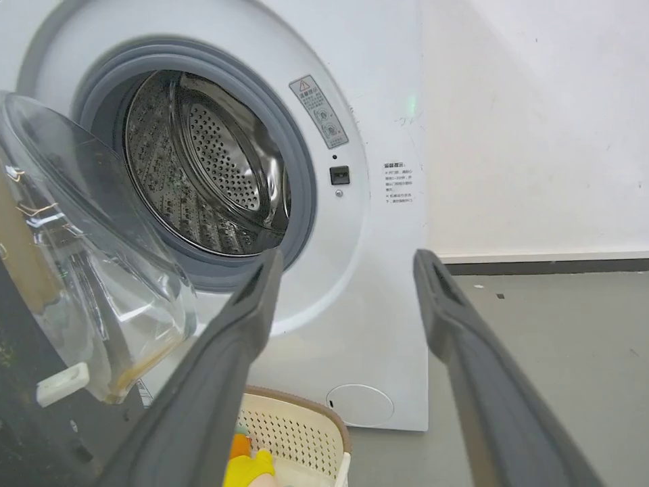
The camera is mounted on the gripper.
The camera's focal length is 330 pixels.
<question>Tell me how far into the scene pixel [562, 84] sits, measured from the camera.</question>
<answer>It's about 689 mm away.</answer>
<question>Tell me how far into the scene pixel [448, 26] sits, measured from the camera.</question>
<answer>It's about 689 mm away.</answer>
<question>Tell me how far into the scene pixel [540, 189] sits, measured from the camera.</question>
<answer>It's about 798 mm away.</answer>
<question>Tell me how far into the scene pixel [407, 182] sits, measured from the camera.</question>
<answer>It's about 354 mm away.</answer>
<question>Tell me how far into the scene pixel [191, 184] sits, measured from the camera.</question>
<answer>It's about 825 mm away.</answer>
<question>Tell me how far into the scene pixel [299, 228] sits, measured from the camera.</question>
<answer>It's about 427 mm away.</answer>
